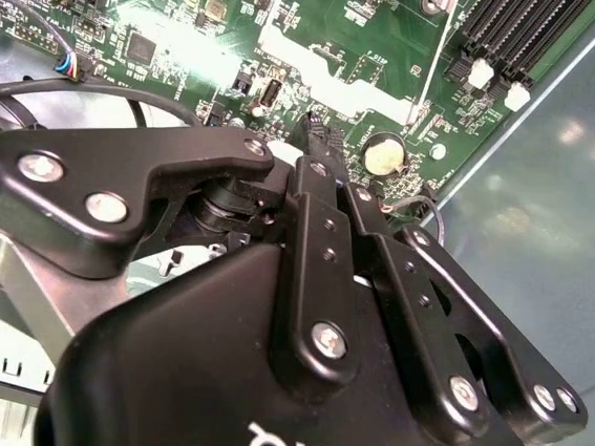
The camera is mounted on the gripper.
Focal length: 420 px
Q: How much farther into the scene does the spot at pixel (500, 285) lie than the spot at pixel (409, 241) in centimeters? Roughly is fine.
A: Around 9 centimetres, I think.
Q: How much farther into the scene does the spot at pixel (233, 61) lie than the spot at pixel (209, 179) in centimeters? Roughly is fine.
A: Around 7 centimetres, I think.
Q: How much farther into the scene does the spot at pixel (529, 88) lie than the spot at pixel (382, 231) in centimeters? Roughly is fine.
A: Around 5 centimetres, I think.
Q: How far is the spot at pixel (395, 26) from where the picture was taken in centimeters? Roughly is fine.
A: Approximately 17 centimetres.
